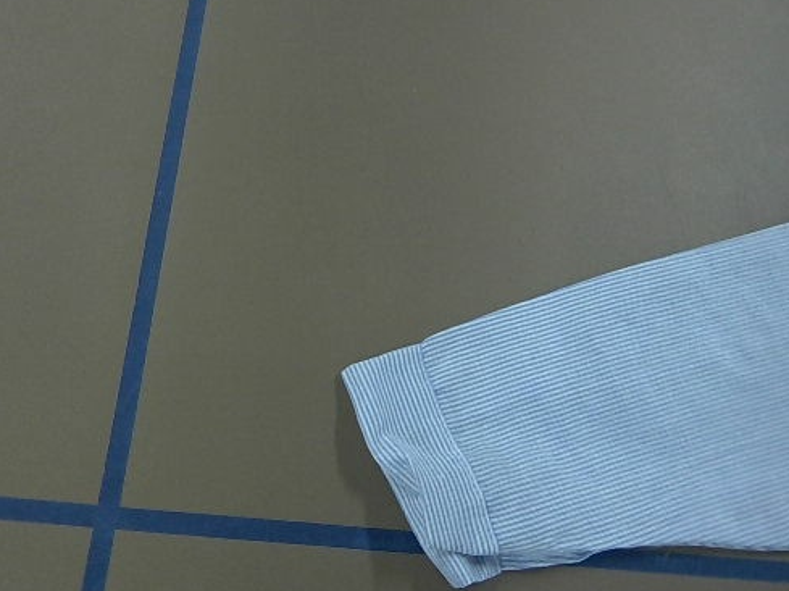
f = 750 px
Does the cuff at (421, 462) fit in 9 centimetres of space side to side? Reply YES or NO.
YES
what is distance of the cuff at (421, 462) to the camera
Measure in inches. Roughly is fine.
~14 inches
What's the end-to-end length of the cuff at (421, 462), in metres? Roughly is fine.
~0.11 metres
